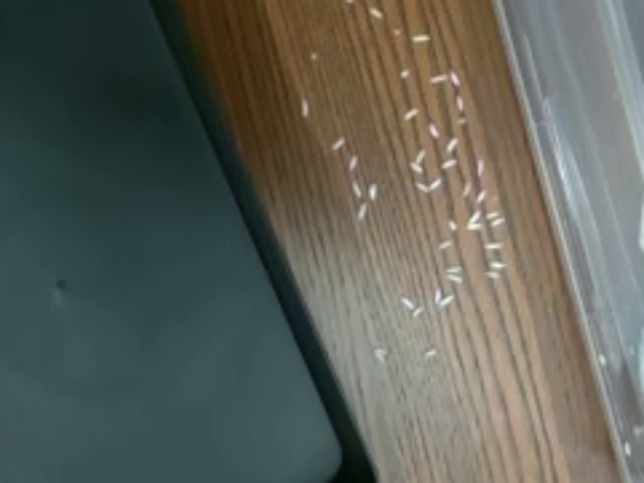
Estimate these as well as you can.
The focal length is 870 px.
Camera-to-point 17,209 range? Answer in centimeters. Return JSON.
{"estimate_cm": 35.7}
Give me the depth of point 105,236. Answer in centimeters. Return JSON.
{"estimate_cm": 36.2}
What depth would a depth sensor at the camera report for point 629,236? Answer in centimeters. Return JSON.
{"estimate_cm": 37.6}
